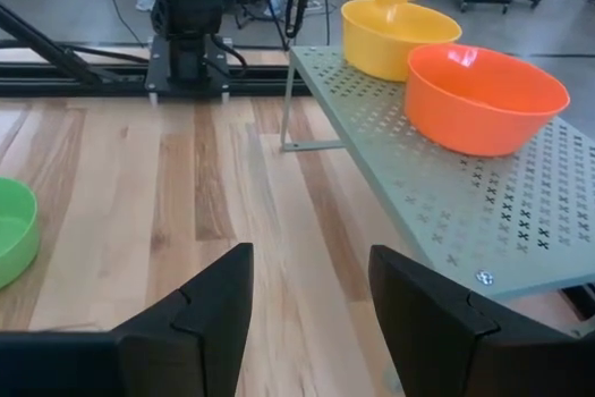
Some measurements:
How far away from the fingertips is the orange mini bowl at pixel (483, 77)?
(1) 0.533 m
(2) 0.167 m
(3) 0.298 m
3
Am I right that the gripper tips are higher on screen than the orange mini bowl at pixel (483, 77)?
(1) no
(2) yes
1
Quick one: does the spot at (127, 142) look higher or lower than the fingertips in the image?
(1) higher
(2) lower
1
